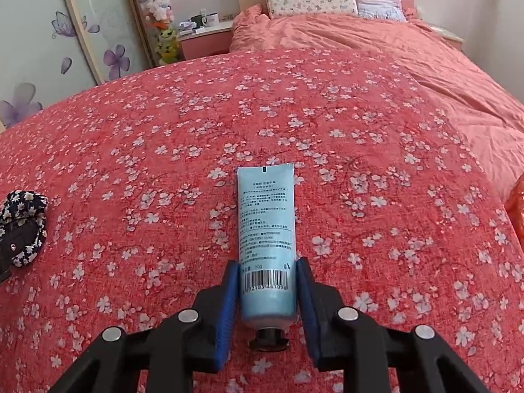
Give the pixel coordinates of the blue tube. x=266, y=240
